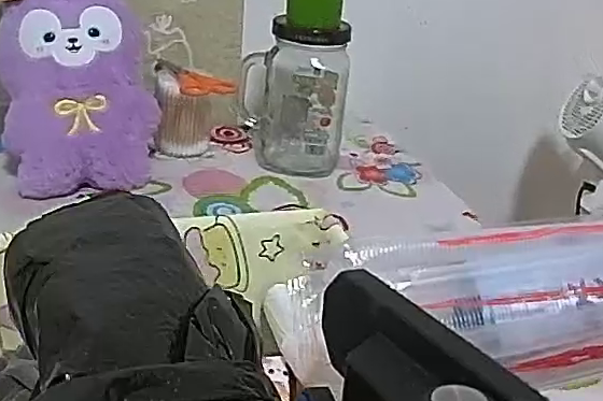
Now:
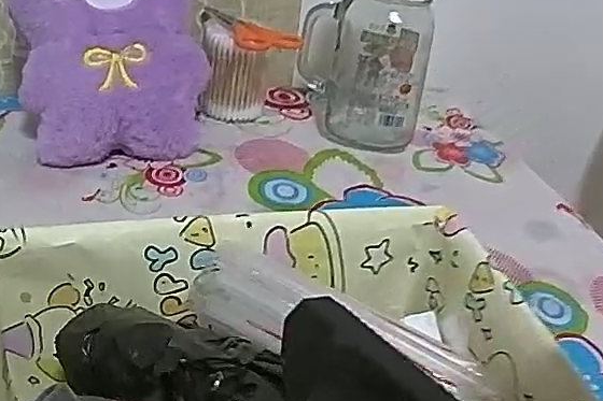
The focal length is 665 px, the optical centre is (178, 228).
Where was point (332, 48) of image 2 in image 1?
[262, 91]
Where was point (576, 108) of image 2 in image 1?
[502, 129]
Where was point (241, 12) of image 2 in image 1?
[188, 62]
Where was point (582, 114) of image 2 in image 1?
[508, 134]
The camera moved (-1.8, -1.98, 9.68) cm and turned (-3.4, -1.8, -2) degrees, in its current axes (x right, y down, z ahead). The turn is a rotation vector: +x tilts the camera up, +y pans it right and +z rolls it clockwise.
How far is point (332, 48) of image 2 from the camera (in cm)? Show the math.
In image 1: (262, 91)
Lens distortion: too large to triangulate
Estimated depth ≈ 50.0 cm
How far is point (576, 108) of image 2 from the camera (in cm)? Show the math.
In image 1: (502, 129)
Lens distortion: too large to triangulate
Estimated depth ≈ 70.1 cm
